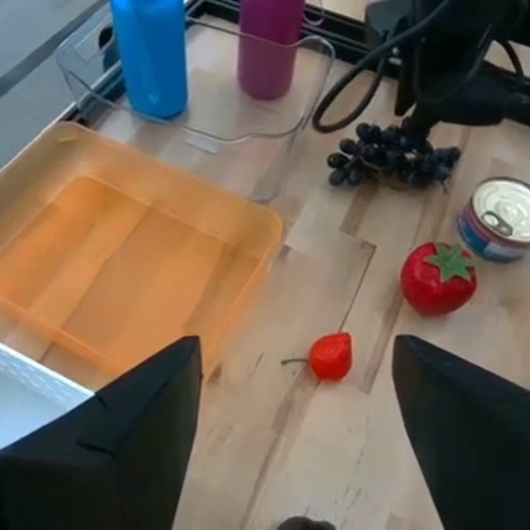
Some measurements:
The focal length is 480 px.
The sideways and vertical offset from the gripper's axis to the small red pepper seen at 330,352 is 50 millimetres right and 146 millimetres down.
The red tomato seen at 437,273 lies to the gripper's right.
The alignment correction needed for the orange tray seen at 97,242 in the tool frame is 171 millimetres left and 82 millimetres down.
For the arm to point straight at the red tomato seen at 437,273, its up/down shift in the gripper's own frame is 90 millimetres down.
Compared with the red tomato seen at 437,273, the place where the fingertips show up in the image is lower.
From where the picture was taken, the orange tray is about 477 millimetres away.
